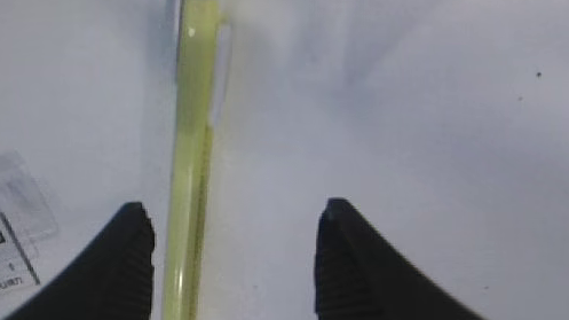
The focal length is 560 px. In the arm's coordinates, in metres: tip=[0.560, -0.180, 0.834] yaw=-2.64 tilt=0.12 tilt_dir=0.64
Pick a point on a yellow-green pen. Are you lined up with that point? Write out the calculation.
Yellow-green pen: at (203, 29)
Where the gripper would land: (243, 128)
Error right in the image ~ -0.009 m
Error up in the image ~ 0.032 m
Image right, in the arm's axes = (cos(yaw), sin(yaw)) = (cos(-2.64), sin(-2.64)) = (-0.877, -0.481)
Image up, in the arm's axes = (-sin(yaw), cos(yaw)) = (0.481, -0.877)
Move = error right * image right + error up * image up = -0.009 * (-0.877, -0.481) + 0.032 * (0.481, -0.877) = (0.023, -0.024) m
New position = tip + move = (0.560, -0.180) + (0.023, -0.024) = (0.583, -0.204) m
Distance to move = sqrt(0.023**2 + (-0.024)**2) = 0.033 m
Lined up (within 0.02 m)? 0.033 >= 0.02, so no
